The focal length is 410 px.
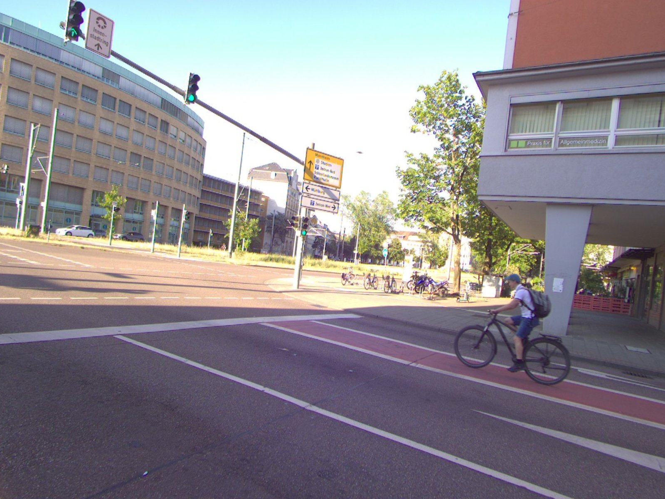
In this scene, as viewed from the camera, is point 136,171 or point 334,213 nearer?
point 334,213

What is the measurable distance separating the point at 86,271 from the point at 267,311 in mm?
7162

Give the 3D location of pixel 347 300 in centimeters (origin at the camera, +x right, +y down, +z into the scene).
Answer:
(60, 193, 1593)

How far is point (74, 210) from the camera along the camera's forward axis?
60.4m

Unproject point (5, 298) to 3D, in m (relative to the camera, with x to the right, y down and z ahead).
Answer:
(-5.95, 0.87, 7.53)

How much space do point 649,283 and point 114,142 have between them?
2694 inches

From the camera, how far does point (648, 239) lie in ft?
60.4

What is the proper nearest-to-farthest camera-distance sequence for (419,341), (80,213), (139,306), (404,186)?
(139,306) → (419,341) → (404,186) → (80,213)

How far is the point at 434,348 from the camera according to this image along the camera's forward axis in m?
8.89

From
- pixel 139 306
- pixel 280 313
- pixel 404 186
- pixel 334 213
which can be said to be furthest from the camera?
pixel 404 186

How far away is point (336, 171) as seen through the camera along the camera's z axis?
18.7 m

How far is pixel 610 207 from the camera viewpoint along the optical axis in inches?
494

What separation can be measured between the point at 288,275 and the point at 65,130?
163ft

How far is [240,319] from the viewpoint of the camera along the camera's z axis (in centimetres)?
875

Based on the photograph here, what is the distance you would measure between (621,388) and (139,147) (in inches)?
2902

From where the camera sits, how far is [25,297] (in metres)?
7.95

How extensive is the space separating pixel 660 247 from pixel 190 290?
22464 millimetres

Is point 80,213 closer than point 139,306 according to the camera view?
No

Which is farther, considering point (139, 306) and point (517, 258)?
point (517, 258)

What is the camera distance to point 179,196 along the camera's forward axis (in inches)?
3141

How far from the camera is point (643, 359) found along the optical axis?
33.6 feet

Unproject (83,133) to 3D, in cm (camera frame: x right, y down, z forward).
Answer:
(-3594, -1605, 6021)

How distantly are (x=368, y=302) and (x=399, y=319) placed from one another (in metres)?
3.71
